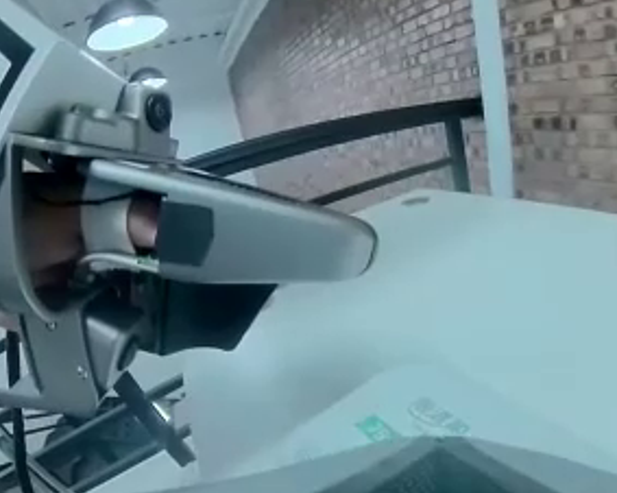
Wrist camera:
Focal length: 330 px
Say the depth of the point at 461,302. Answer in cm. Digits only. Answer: 32.6
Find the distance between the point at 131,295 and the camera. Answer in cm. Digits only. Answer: 16.7
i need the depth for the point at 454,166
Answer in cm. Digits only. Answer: 127.3
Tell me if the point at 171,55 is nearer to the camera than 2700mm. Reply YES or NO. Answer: NO
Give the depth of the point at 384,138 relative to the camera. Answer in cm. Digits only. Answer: 206.1
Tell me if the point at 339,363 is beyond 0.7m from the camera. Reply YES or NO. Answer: NO
